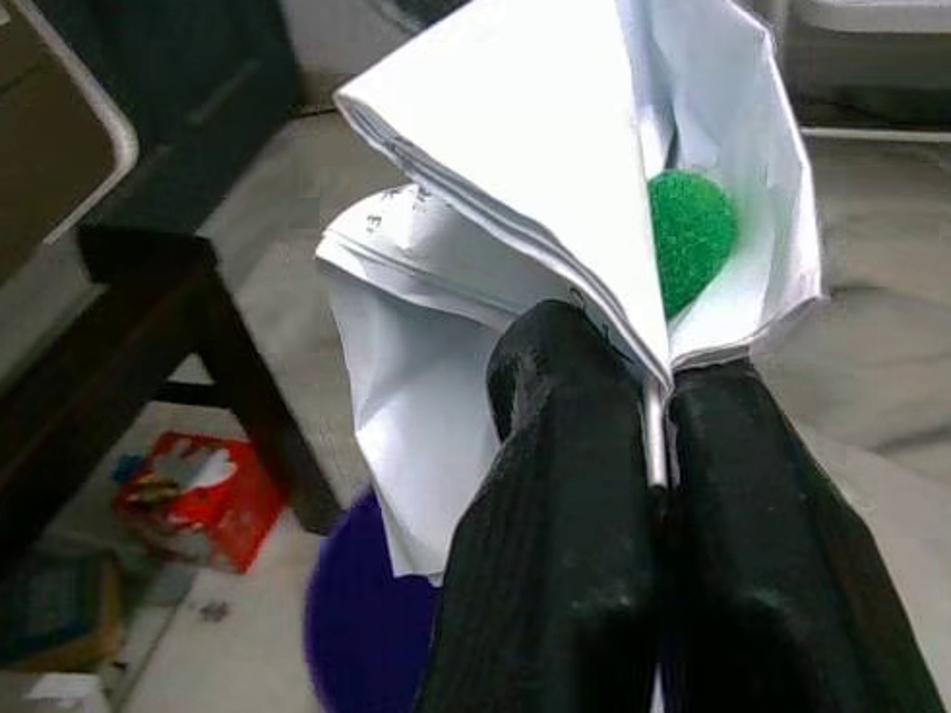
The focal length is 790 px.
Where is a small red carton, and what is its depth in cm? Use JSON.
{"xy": [204, 504], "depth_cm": 86.9}
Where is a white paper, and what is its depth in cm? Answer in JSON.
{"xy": [531, 113], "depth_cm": 9.5}
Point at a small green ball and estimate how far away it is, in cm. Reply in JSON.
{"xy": [690, 210], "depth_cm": 10.1}
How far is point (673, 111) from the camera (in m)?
0.118
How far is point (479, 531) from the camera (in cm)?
6.3
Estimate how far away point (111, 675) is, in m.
0.848
